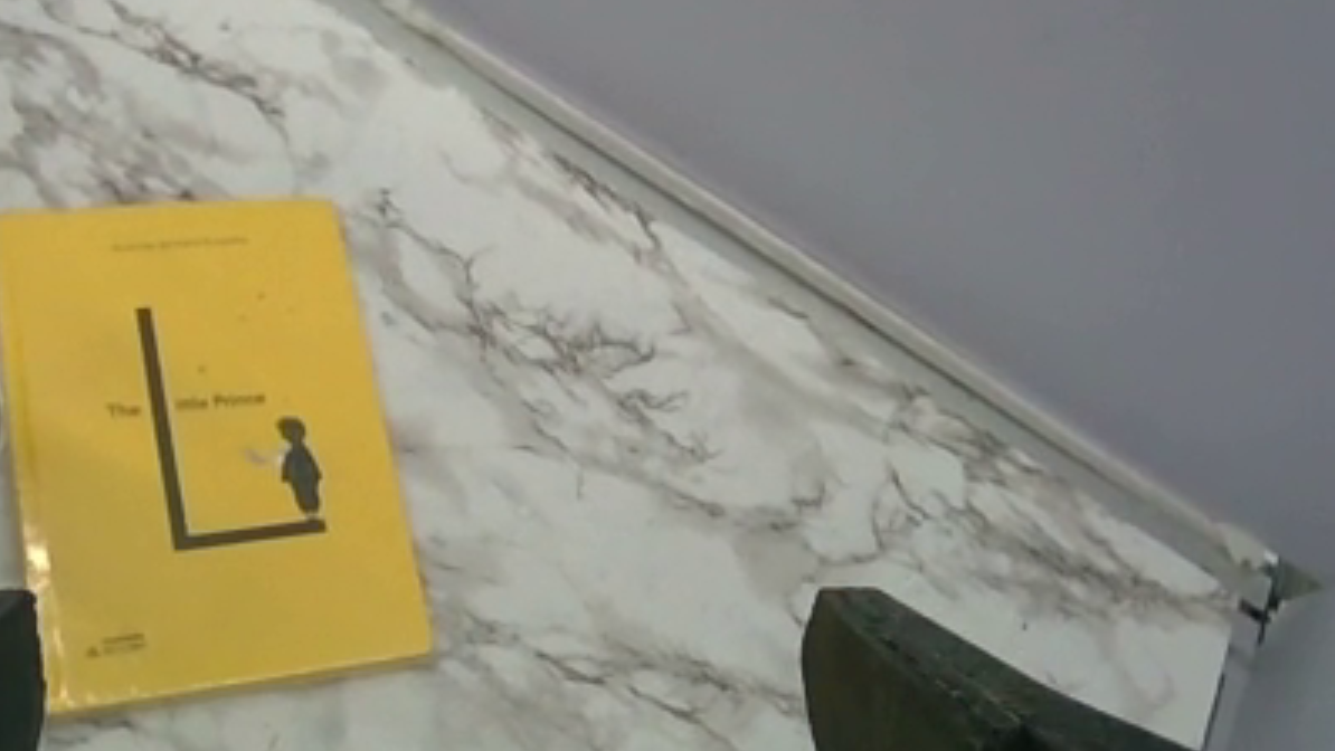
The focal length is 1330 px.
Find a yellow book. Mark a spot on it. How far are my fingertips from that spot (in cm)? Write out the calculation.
Where the fingertips would meet: at (425, 611), depth ≈ 14.9 cm
Yellow book: at (199, 444), depth ≈ 52.9 cm
Forward = object depth - fingertip depth = 52.9 - 14.9 = 38.0 cm
Right of the fingertips ≈ -10.8 cm
Down from the fingertips ≈ -2.0 cm
Straight-line distance = sqrt(forward^2 + right^2 + down^2) = sqrt(38.0^2 + (-10.8)^2 + (-2.0)^2) = 39.6 cm
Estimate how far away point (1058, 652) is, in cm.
61.0
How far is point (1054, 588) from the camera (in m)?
0.63
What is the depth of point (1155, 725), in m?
0.61
